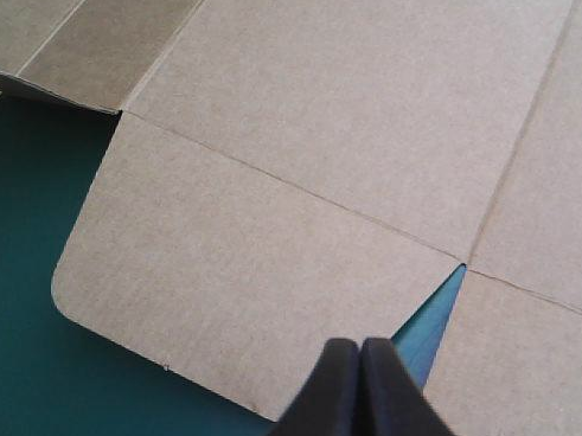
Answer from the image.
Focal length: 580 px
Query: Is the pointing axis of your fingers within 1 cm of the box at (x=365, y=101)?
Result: No.
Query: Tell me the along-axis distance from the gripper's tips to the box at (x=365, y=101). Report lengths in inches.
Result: 7.7 in.
